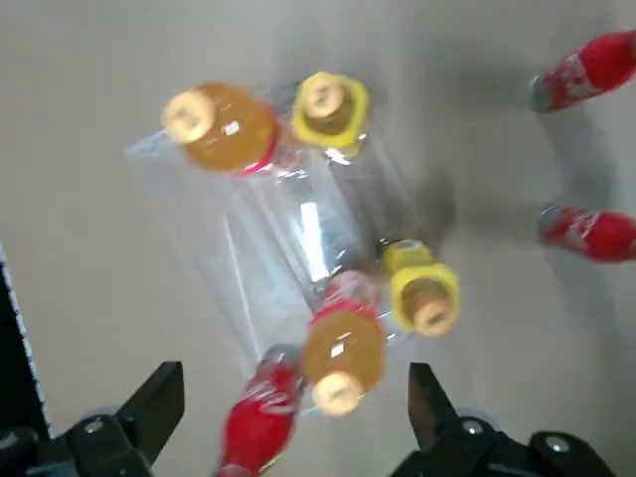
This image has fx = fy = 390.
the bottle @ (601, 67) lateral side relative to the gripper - right
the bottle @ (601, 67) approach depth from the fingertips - 224 millimetres
